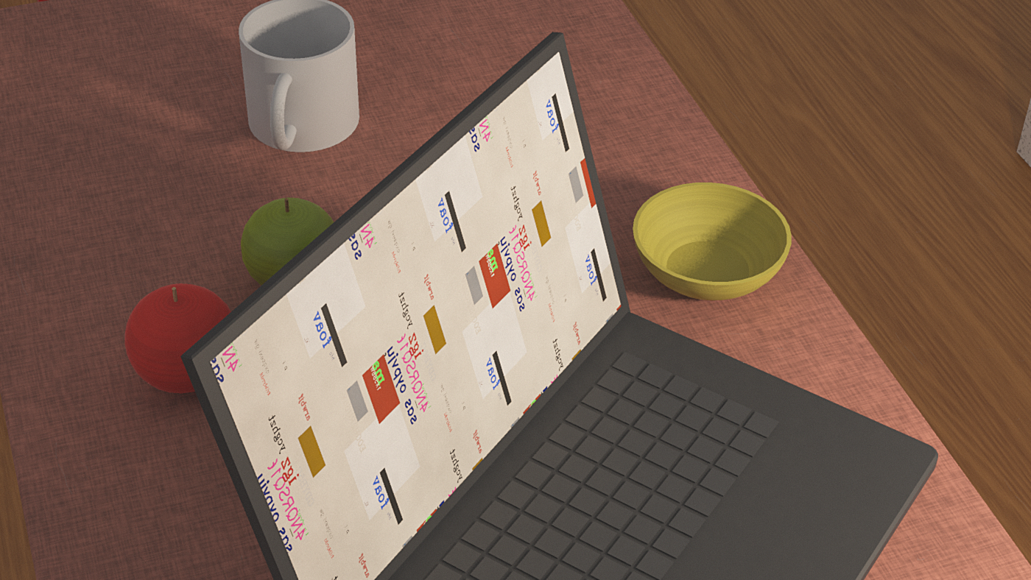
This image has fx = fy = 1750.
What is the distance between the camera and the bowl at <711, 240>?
122.7 centimeters

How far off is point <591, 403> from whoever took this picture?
109.6 centimeters

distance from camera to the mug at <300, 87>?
126.2 centimeters

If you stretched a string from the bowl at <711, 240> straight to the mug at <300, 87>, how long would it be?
31.6 centimeters

